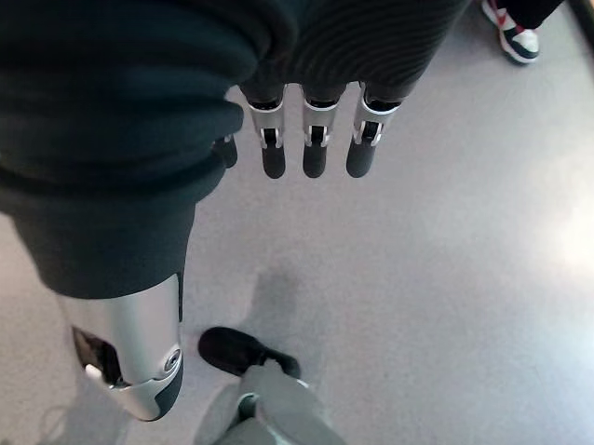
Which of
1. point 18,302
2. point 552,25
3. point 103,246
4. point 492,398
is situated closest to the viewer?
point 103,246

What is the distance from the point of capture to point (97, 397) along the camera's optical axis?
0.471m

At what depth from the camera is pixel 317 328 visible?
0.592 meters

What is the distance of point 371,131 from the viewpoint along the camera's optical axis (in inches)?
6.17

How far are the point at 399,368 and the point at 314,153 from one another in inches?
22.40

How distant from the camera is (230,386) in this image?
1.763 feet

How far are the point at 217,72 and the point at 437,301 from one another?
700 millimetres

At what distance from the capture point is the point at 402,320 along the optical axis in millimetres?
624

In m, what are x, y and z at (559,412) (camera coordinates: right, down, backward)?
(0.563, 0.410, -0.627)

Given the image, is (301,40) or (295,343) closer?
(301,40)

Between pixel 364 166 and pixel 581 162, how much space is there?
0.968 metres

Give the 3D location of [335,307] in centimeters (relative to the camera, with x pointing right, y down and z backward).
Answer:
(8.0, 17.9, -60.9)

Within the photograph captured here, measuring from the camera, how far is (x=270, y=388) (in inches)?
13.76

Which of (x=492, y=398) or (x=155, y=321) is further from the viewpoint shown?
(x=492, y=398)

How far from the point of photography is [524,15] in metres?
0.819

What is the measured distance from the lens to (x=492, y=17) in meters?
0.877

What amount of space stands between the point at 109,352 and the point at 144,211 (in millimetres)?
46

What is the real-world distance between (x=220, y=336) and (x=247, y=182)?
0.326 metres

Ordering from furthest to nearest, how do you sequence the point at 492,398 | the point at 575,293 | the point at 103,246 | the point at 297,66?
the point at 575,293 → the point at 492,398 → the point at 297,66 → the point at 103,246

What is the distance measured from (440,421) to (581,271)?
0.507 meters

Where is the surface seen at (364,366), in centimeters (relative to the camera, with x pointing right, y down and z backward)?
(13.6, 29.1, -58.7)

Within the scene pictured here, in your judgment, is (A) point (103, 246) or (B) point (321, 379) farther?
(B) point (321, 379)

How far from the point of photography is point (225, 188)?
0.640 m
